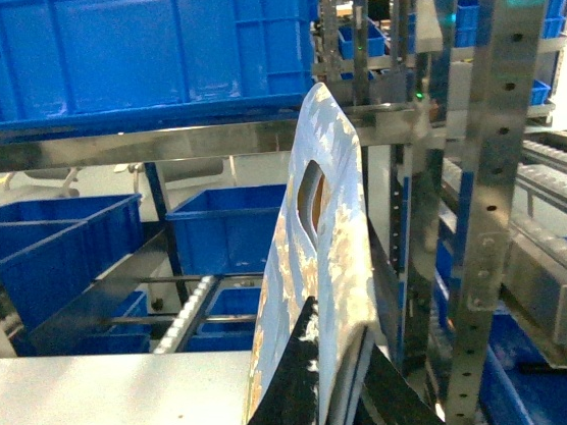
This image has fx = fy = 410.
What's the z-distance of the large blue bin at [133, 42] from the camera? Roughly is fine.
Answer: 0.45 m
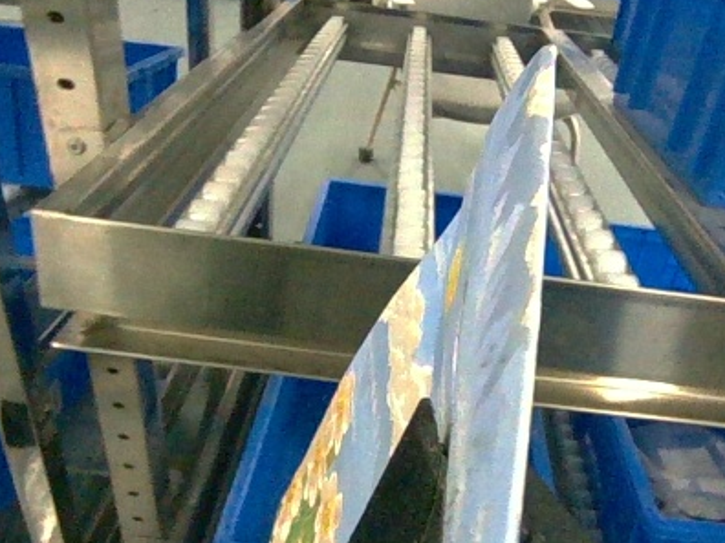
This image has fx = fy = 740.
What's the z-distance of pixel [132, 185] from the camera? Roughly is fine.
Answer: 0.56 m
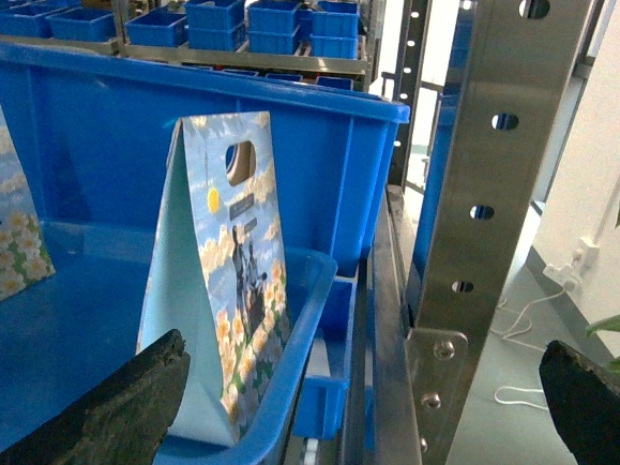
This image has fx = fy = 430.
What's the z-distance of the perforated steel upright post at [489, 196] from the camera? Roughly is fine.
Answer: 0.22 m
